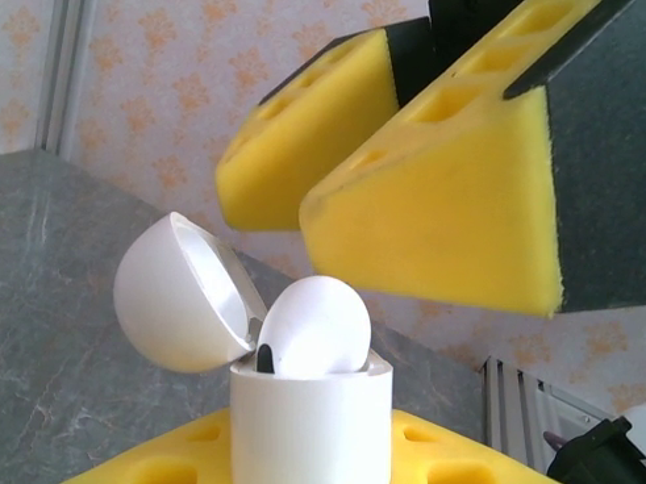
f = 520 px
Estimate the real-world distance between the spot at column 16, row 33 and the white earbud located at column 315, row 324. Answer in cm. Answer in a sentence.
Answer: Between the spot at column 16, row 33 and the white earbud located at column 315, row 324, the distance is 77.0 cm.
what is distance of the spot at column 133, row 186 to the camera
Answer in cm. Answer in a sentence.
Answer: The estimated depth of the spot at column 133, row 186 from the camera is 78.7 cm.
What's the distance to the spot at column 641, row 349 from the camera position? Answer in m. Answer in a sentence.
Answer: From where the picture was taken, the spot at column 641, row 349 is about 0.662 m away.
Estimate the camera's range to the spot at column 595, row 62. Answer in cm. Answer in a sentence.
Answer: The spot at column 595, row 62 appears at a camera distance of 7.2 cm.
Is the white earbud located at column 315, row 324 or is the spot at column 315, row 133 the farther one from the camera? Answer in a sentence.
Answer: For the white earbud located at column 315, row 324 versus the spot at column 315, row 133, the deeper object is the spot at column 315, row 133.
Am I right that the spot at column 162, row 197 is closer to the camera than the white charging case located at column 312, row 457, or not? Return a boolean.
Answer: False
